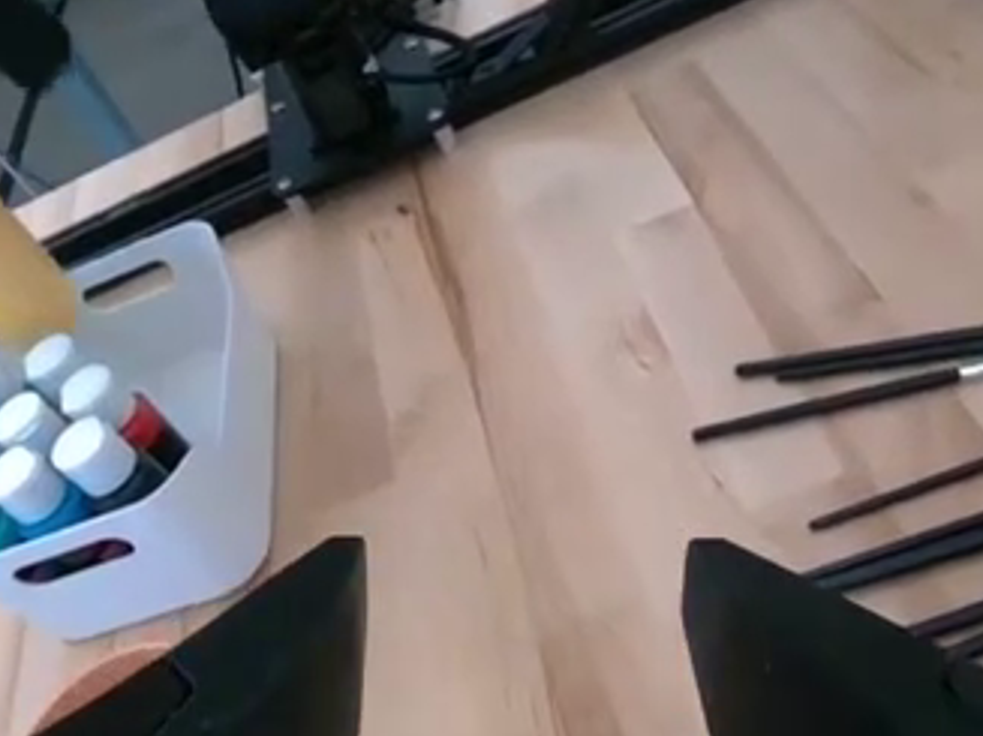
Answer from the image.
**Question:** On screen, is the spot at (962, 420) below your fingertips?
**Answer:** no

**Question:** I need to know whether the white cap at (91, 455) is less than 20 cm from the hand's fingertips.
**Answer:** no

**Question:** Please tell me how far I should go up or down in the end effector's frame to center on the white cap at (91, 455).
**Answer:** 9.7 cm down

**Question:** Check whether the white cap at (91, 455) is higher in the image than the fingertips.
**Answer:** yes

